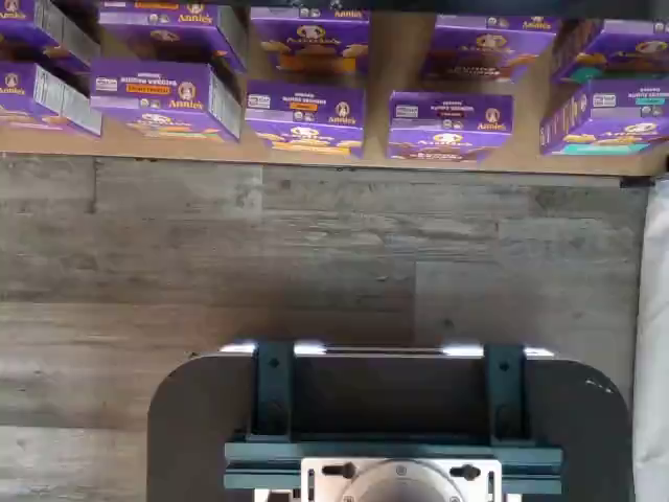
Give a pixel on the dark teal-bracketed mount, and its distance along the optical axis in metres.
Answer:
(392, 449), 0.607 metres

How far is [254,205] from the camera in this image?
103.3cm

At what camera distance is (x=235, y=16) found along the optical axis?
0.84 meters

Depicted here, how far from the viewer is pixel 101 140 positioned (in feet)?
3.18

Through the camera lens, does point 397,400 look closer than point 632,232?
Yes

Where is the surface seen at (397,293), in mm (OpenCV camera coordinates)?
(89, 50, 1024)

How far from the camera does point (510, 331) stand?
3.337ft

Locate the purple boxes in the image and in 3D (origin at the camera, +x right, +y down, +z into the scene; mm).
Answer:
[303,117], at (-47, -170, 740)

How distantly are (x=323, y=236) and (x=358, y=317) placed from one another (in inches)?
5.64

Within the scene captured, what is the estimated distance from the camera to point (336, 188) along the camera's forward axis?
1028mm

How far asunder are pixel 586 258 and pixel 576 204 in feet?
0.29

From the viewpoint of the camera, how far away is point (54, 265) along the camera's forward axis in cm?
105.4

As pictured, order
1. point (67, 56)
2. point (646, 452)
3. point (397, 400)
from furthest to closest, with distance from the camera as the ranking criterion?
point (646, 452), point (67, 56), point (397, 400)

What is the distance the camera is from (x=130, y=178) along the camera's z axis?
3.430 ft

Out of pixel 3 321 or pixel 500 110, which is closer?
pixel 500 110

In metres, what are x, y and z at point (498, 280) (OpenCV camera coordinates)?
(0.250, 0.030, 1.018)

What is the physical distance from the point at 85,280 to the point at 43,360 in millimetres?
149

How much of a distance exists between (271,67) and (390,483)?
2.067 feet

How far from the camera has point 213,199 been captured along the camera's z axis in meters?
1.04
